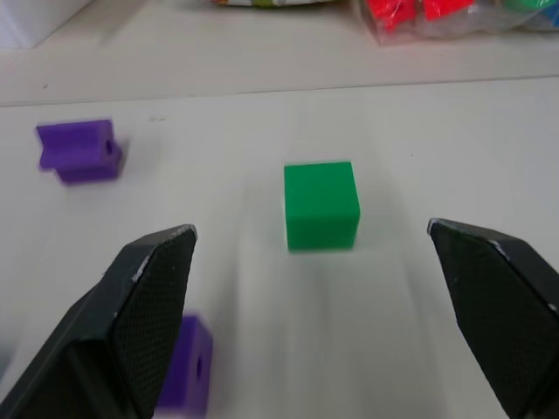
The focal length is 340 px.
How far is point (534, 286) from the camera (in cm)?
6.2
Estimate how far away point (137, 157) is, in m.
0.19
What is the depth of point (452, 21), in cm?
25.2
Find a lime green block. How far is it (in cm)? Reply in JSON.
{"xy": [323, 213], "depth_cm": 12.9}
